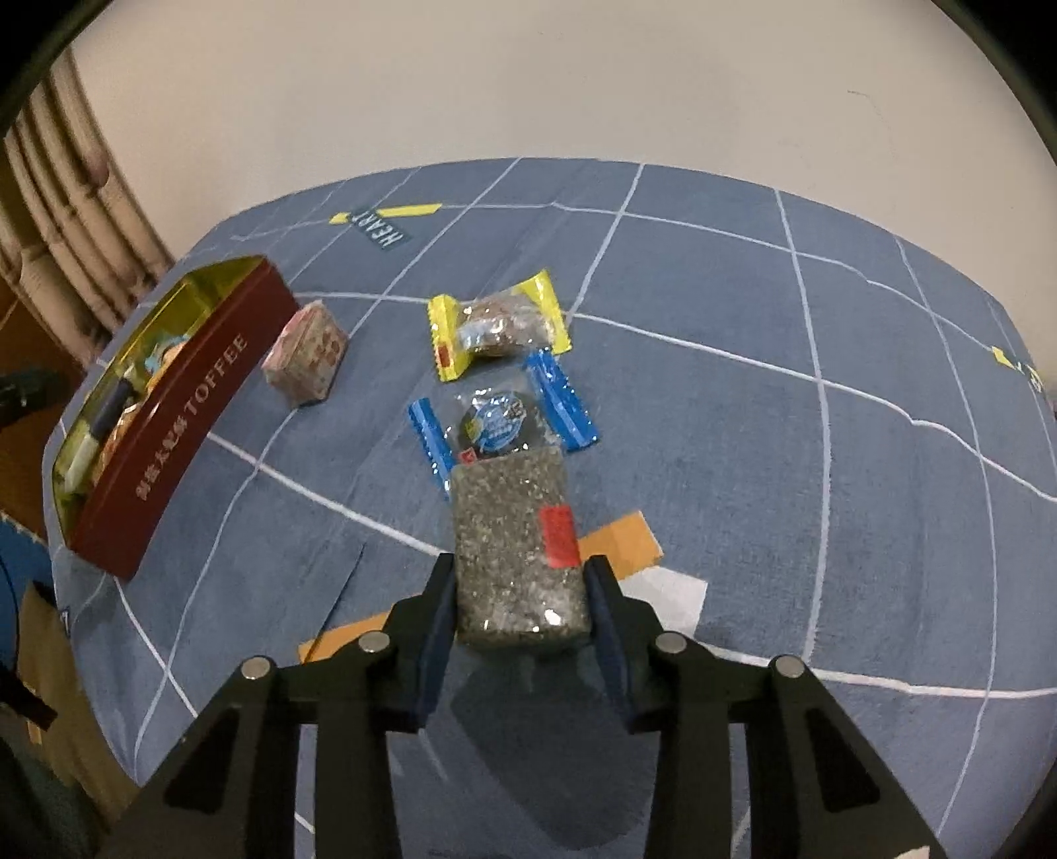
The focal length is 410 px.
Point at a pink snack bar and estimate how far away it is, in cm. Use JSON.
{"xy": [302, 362], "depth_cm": 17.6}
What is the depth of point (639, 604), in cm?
8.9
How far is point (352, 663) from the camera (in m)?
0.067
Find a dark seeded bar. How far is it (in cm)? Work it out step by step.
Position in the image: (519, 573)
Opposite edges: (456, 561), (575, 542)
Apparent size = sqrt((575 - 456)^2 + (561 - 542)^2) = 121 px
Physical size ≈ 3.2 cm
Depth = focal length * physical size / apparent size = 410 * 3.2 / 121 = 10.8 cm
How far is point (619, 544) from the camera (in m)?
0.131
